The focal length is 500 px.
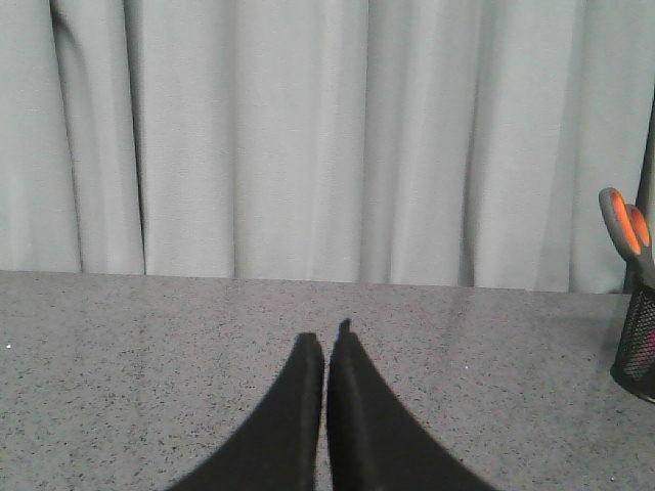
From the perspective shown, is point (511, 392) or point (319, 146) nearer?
point (511, 392)

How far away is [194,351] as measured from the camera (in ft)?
1.49

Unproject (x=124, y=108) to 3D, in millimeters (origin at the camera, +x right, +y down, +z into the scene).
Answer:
(-226, -129, 563)

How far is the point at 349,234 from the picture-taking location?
0.62 m

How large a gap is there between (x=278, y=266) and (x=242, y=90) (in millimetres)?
222

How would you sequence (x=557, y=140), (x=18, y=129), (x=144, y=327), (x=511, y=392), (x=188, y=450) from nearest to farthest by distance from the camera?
1. (x=188, y=450)
2. (x=511, y=392)
3. (x=144, y=327)
4. (x=18, y=129)
5. (x=557, y=140)

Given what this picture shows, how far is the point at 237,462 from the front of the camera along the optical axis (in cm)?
6.5

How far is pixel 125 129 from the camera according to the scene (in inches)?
22.37

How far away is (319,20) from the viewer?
1.833 ft

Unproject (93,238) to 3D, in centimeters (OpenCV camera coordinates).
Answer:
(-27.9, 1.6, 60.5)

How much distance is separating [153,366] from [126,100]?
0.988 feet

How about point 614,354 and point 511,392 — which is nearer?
point 511,392

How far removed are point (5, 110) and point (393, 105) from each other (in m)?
0.43

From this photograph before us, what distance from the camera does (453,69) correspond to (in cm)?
58.1

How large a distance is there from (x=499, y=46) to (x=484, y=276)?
0.943 ft

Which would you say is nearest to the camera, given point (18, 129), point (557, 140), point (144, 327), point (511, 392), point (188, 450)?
point (188, 450)

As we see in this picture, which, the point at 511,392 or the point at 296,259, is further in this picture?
the point at 296,259

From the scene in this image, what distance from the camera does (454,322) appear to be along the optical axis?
0.55m

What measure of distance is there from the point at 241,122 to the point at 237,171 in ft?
0.20

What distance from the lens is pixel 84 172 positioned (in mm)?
585

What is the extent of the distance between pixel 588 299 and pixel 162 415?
21.12 inches

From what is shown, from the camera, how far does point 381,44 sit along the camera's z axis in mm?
595

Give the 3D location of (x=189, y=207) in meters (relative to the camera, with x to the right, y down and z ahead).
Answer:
(-0.163, -0.021, 0.597)
